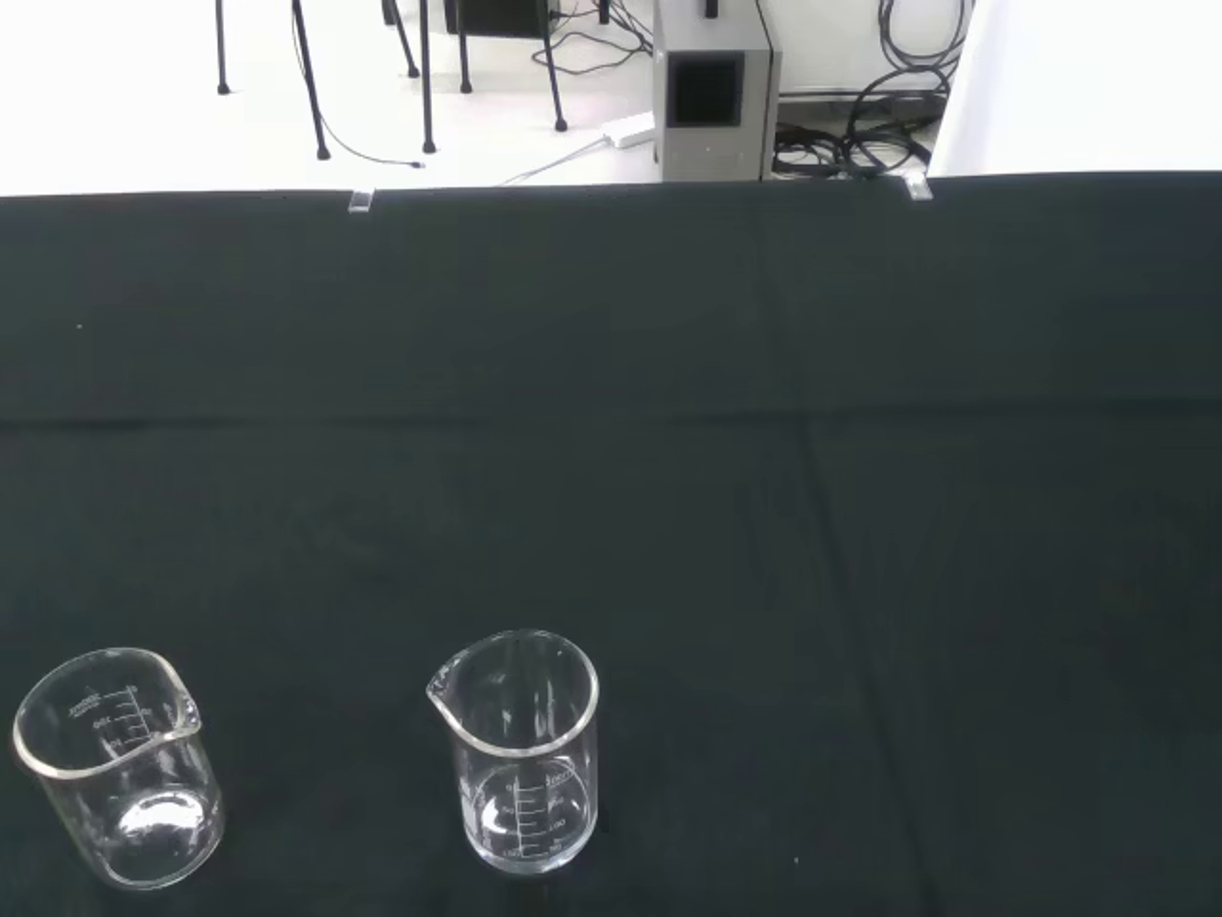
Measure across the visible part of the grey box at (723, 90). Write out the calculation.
Physical size ≈ 22.8 cm
Endpoints: (655, 90), (778, 90)
Size in pixels = 778 − 655 = 123 px
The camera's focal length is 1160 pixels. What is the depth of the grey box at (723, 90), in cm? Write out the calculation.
Depth = focal length × physical size / size in pixels = 1160 × 22.8 / 123 = 215.0 cm
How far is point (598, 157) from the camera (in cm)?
262.4
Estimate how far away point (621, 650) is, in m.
0.64
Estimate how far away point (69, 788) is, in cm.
48.6
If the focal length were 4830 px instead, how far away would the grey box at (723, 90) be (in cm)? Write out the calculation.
Depth = focal length × physical size / size in pixels = 4830 × 22.8 / 123 = 895.3 cm
